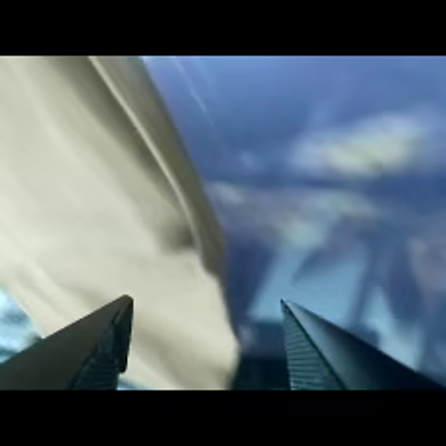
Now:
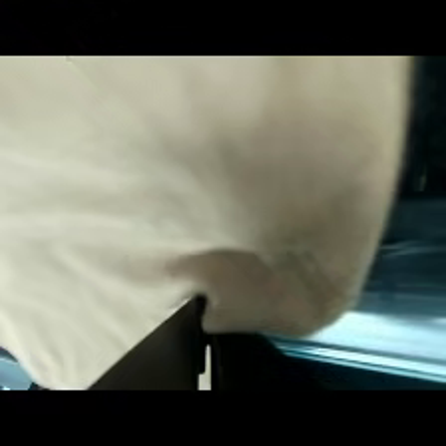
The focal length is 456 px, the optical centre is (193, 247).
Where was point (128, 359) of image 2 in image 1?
on the gripper
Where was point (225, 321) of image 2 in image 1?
on the gripper
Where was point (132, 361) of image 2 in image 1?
on the gripper
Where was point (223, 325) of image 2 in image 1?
on the gripper
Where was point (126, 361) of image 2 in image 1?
on the gripper
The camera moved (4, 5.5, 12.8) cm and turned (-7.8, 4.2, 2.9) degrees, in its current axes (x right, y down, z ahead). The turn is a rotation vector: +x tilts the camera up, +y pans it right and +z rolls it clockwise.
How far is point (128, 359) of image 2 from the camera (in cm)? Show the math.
In image 1: it moves with the camera, so can't triangulate
Depth ≈ 11.2 cm
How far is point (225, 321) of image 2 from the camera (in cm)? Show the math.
In image 1: it moves with the camera, so can't triangulate
Depth ≈ 14.0 cm
